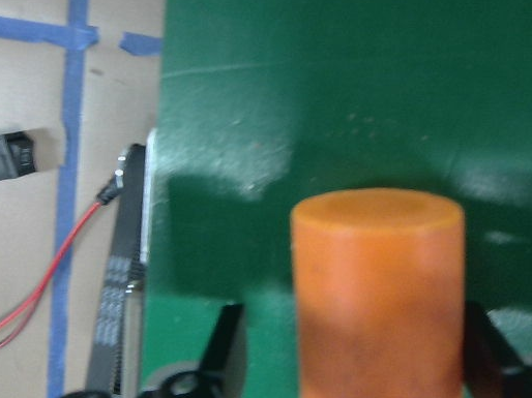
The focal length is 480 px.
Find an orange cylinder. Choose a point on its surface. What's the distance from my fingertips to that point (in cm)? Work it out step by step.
Where the fingertips would meet: pixel (348, 325), depth ~ 16.0 cm
Orange cylinder: pixel (378, 252), depth ~ 11.7 cm
Forward = object depth - fingertip depth = 11.7 - 16.0 = -4.3 cm
Right of the fingertips ~ 0.4 cm
Down from the fingertips ~ -3.3 cm
Total distance = sqrt(forward**2 + right**2 + down**2) = sqrt((-4.3)**2 + 0.4**2 + (-3.3)**2) = 5.4 cm
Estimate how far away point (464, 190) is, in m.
0.15
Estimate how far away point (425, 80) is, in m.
0.14
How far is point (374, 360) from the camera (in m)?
0.12
